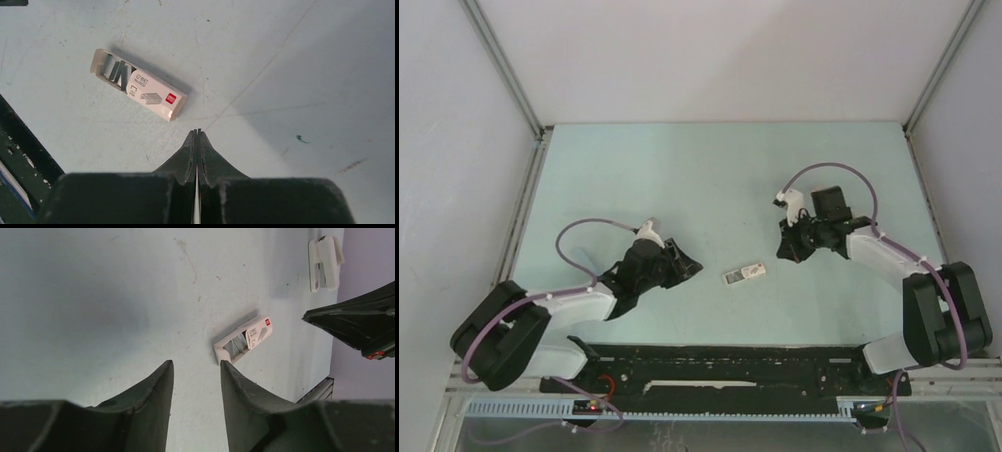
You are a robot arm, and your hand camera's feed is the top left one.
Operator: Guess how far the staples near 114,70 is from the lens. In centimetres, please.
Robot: ~20.9 centimetres
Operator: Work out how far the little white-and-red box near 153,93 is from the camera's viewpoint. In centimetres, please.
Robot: ~19.1 centimetres
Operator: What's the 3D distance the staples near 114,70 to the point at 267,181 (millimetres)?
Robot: ~209 millimetres
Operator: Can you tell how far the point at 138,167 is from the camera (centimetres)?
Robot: ~23.2 centimetres
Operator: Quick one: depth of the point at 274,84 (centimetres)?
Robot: ~18.0 centimetres
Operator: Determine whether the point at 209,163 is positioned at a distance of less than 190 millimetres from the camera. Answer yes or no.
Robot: yes
